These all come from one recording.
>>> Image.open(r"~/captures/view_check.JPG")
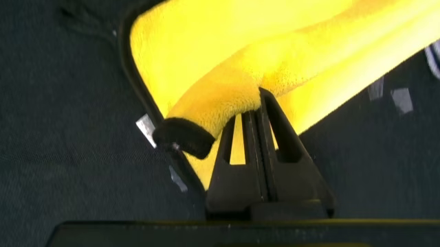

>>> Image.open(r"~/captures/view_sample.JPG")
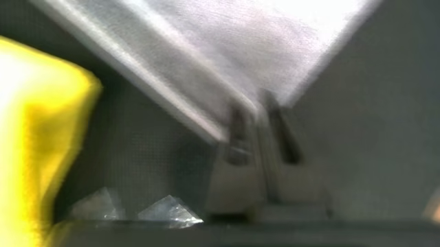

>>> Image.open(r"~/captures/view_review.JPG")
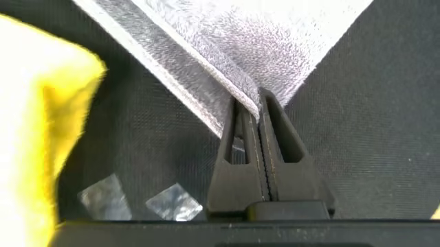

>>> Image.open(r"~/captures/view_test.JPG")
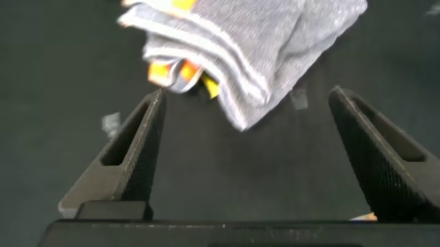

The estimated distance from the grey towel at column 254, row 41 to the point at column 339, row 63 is 0.155 m.
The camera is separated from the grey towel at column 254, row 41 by 0.187 m.
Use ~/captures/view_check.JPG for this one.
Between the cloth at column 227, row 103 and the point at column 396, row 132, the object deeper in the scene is the point at column 396, row 132.
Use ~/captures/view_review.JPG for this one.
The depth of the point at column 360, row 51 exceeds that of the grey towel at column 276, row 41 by 0.026 m.
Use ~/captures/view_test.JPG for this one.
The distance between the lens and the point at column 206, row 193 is 0.274 m.
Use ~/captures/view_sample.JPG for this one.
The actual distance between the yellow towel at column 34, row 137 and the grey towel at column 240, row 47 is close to 0.107 m.
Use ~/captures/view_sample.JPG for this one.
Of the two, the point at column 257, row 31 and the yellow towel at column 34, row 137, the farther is the point at column 257, row 31.
